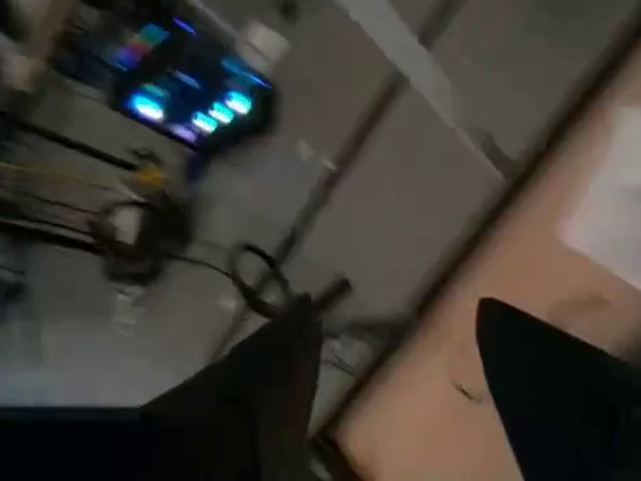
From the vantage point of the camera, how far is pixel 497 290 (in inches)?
16.55

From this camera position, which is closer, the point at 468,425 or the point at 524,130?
the point at 468,425

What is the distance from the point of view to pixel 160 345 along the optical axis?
7.101 feet

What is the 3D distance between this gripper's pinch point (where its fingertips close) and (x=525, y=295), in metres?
0.345

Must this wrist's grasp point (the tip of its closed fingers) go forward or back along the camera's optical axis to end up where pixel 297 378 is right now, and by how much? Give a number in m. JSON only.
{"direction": "back", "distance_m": 0.027}

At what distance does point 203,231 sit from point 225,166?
349 millimetres

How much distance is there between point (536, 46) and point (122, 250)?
201.3 centimetres

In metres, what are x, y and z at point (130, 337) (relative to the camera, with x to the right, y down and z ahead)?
(-1.000, 0.513, 2.360)

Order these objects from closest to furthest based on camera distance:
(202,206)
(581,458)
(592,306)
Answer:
(581,458) → (592,306) → (202,206)

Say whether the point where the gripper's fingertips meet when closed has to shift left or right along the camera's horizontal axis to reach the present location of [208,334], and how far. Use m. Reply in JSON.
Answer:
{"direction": "left", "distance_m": 0.507}

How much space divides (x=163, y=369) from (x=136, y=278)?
21.23 inches

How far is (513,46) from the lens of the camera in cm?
135.2

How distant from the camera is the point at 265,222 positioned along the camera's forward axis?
1918mm

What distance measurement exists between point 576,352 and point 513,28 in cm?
159.5

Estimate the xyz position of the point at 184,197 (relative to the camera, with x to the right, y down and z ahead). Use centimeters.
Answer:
(-72.3, -23.3, 239.4)

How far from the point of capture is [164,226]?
226.8 centimetres

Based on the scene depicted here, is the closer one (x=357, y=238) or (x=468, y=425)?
(x=468, y=425)

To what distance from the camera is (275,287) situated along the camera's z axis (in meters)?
1.718

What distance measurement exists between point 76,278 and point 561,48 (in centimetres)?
299.9

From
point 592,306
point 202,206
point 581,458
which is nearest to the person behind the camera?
point 581,458

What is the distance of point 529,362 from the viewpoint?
2.99 inches

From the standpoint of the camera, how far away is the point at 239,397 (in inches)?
2.41

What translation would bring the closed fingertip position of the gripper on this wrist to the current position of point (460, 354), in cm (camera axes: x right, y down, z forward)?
(12.3, 9.6, 32.0)

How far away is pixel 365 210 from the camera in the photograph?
1.570 metres

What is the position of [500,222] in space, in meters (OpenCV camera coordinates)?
(0.187, -0.019, 0.436)

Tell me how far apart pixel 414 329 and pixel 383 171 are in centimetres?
115.6

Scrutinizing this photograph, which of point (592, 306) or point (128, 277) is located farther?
point (128, 277)
